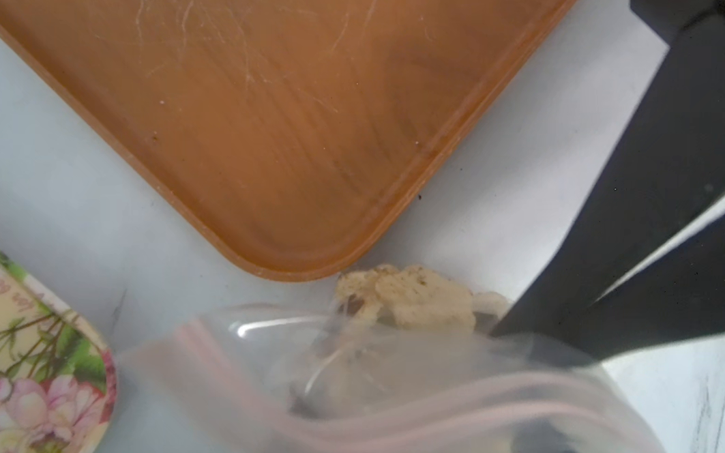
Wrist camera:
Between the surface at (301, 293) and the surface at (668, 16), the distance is 13.6 centimeters.
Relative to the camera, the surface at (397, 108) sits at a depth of 17.2 centimeters.
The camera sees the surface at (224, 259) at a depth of 17.2 centimeters.
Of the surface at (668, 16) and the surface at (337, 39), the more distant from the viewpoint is the surface at (337, 39).
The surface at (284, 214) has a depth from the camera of 17.0 centimeters.
